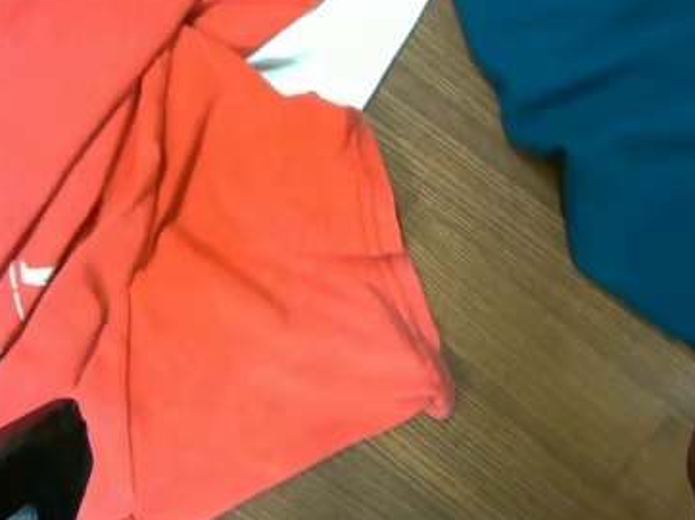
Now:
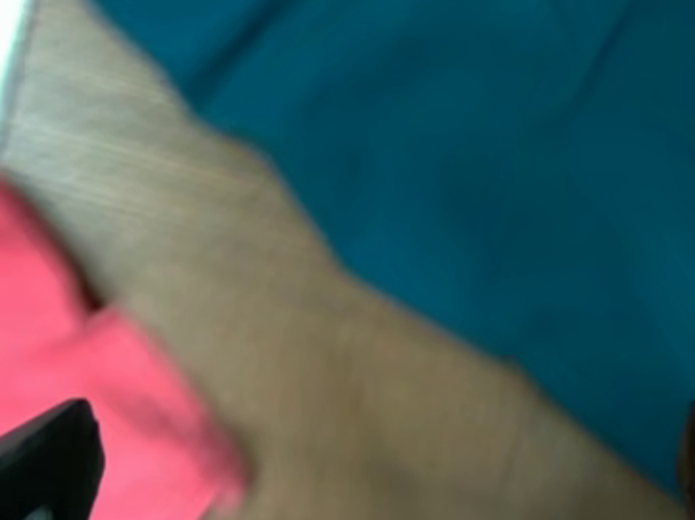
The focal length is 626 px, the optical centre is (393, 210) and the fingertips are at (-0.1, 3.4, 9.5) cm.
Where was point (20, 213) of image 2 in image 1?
[381, 161]
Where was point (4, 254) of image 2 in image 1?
[370, 185]
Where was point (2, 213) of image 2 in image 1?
[375, 157]
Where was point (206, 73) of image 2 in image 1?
[530, 109]
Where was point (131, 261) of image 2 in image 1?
[423, 219]
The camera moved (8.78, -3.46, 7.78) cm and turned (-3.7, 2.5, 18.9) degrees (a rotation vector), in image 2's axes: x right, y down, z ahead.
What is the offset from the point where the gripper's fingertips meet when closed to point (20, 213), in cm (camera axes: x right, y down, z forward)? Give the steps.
In image 1: (381, 161)
Lens distortion: small
With the camera's turn undone = (381, 161) rotated by (3.7, -2.5, -18.9) degrees = (332, 132)
Parallax in x = 332 - 20 = 312 px
Pixels from centre = 332 - 393 = -61 px
Depth = (focal length · move right - pixels from centre · move ahead) / parallax = (626 · 8.78 - (-61) · 7.78) / 312 = (5496.28 - (-474.58)) / 312 = 5970.86 / 312 = 19.1 cm
Right of the camera ≈ -11.5 cm
Down from the camera ≈ 0.1 cm
Offset = (right, down, depth) - fingertips = (-11.5, 0.1, 19.1) - (-0.1, 3.4, 9.5) = (-11.4, -3.3, 9.6) cm
Would closing now pinch that exact spot? no
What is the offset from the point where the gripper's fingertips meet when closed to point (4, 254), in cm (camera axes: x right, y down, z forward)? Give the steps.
In image 1: (370, 185)
Lens distortion: small
With the camera's turn undone = (370, 185) rotated by (3.7, -2.5, -18.9) degrees = (329, 158)
Parallax in x = 329 - 4 = 325 px
Pixels from centre = 329 - 393 = -64 px
Depth = (focal length · move right - pixels from centre · move ahead) / parallax = (626 · 8.78 - (-64) · 7.78) / 325 = (5496.28 - (-497.92)) / 325 = 5994.2 / 325 = 18.4 cm
Right of the camera = (x - centre x) · depth / focal length = (4 - 393) · 18.4 / 626 = -11.4 cm
Down from the camera = (y - centre y) · depth / focal length = (254 - 210) · 18.4 / 626 = 1.3 cm
Offset = (right, down, depth) - fingertips = (-11.4, 1.3, 18.4) - (-0.1, 3.4, 9.5) = (-11.3, -2.1, 8.9) cm
Would closing now pinch that exact spot? no
